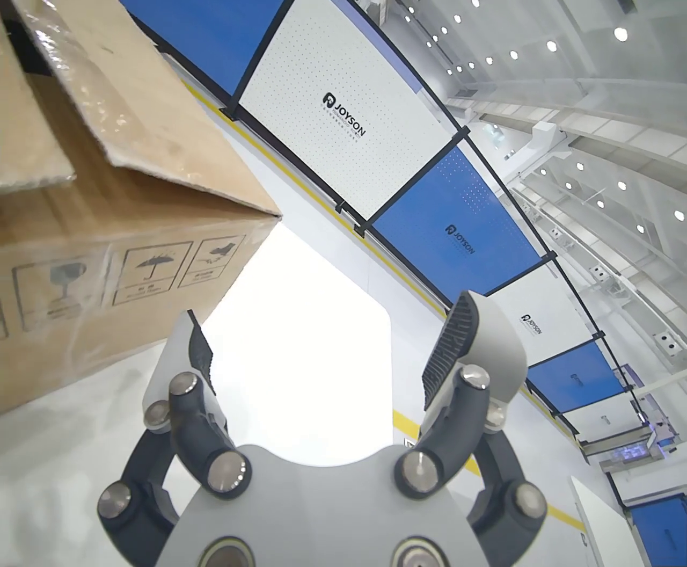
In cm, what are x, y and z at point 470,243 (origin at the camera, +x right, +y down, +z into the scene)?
(136.5, -42.7, 252.2)

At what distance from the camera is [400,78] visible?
181.8cm

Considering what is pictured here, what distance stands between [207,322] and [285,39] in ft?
7.72

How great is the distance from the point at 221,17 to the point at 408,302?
2.66 meters

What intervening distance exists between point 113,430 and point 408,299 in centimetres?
236.4

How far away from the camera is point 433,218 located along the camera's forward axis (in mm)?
2447

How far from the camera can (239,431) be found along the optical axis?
251 mm

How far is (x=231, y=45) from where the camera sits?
1.81m

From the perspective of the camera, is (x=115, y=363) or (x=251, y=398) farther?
(x=251, y=398)

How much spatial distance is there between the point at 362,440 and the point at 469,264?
9.039ft

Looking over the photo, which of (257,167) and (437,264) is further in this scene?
(437,264)

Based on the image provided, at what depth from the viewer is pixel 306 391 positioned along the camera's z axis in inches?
12.89

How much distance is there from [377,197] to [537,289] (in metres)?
1.93

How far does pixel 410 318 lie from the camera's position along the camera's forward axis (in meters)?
2.19

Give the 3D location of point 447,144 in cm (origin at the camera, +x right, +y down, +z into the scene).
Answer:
(94.0, -116.7, 204.3)

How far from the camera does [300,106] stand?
2.02 meters

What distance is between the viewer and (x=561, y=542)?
178.3cm

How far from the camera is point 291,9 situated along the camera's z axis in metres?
1.63

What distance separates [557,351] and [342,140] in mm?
3499

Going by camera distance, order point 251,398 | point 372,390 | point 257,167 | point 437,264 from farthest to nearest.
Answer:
point 437,264, point 257,167, point 372,390, point 251,398

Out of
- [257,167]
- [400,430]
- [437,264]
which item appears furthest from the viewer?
[437,264]

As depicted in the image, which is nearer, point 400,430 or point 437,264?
point 400,430

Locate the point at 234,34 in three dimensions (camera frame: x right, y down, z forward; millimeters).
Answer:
(-718, -1867, 1756)
